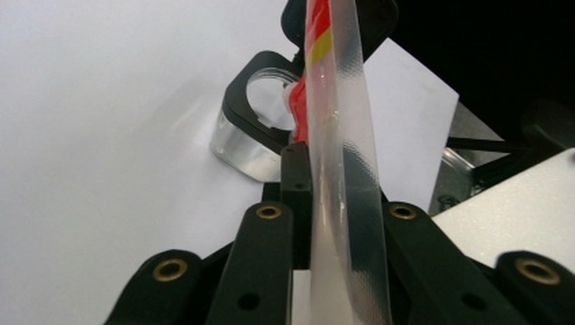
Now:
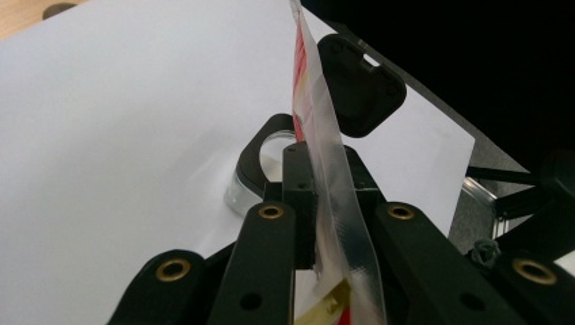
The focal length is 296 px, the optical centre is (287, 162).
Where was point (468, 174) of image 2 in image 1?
[447, 144]
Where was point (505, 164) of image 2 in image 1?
[481, 135]
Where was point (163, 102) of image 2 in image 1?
[139, 48]
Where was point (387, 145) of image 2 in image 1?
[373, 98]
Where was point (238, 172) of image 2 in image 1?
[223, 110]
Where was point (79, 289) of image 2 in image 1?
[58, 237]
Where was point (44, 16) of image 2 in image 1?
out of view
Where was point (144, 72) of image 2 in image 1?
[116, 16]
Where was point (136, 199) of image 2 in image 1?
[115, 147]
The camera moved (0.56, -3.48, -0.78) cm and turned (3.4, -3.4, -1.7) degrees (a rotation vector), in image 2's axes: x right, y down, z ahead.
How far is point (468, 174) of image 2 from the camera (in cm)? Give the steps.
Match in image 1: (447, 144)
Lens distortion: small
Corrected for the turn = (447, 144) rotated by (-3.4, 3.4, 1.7) degrees = (470, 166)
Disparity in y = 166 − 174 = -8 px, too small to triangulate
Depth by eye ≈ 134.5 cm
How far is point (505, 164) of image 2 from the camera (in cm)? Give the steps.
Match in image 1: (481, 135)
Lens distortion: small
Corrected for the turn = (481, 135) rotated by (-3.4, 3.4, 1.7) degrees = (507, 158)
Disparity in y = 158 − 164 = -6 px, too small to triangulate
Depth by eye ≈ 147.7 cm
